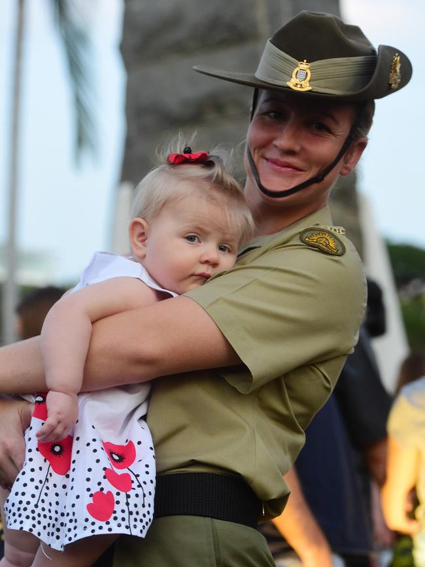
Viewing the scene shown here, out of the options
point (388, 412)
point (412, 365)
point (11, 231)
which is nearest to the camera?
point (388, 412)

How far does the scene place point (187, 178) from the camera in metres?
2.44

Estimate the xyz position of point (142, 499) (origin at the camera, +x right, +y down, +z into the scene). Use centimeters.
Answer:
(-15, 47, 219)

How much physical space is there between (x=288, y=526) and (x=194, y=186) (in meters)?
1.62

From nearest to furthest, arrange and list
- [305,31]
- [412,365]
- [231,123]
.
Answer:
[305,31]
[412,365]
[231,123]

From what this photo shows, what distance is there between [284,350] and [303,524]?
1476 millimetres

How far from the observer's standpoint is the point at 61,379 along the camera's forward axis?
217cm

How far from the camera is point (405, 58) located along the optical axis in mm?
2760

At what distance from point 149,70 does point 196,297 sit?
17.2 feet

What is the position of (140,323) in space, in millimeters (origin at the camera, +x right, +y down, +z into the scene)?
(-159, 89, 2242)

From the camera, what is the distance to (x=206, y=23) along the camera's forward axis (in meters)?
7.01

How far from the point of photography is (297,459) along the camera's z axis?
4082mm

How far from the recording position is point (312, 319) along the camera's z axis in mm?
2328

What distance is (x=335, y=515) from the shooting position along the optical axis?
4.21 meters

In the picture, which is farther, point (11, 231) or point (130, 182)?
point (11, 231)

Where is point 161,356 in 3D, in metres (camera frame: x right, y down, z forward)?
(-0.11, 0.16, 2.23)

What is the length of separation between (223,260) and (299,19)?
727 millimetres

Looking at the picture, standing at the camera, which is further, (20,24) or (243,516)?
(20,24)

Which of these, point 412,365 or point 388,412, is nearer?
point 388,412

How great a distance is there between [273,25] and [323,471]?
368 centimetres

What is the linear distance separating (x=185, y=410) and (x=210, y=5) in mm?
5248

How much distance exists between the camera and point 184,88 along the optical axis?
7105 mm

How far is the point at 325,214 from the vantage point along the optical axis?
273 centimetres
